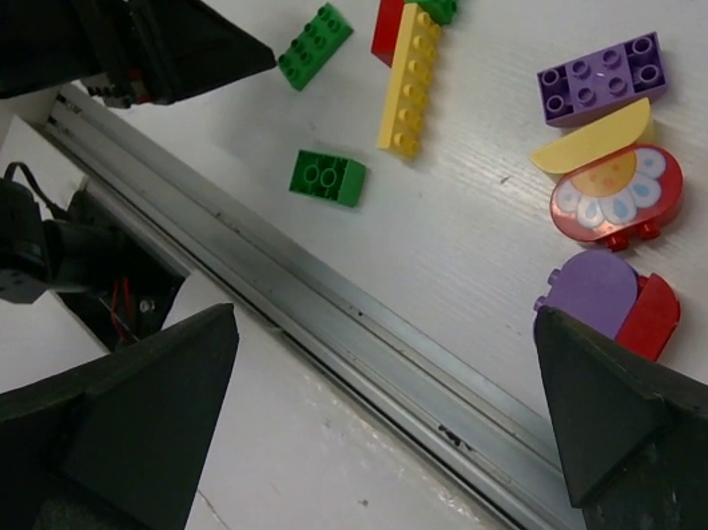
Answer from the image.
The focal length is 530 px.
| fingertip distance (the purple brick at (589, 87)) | 19.7 cm |
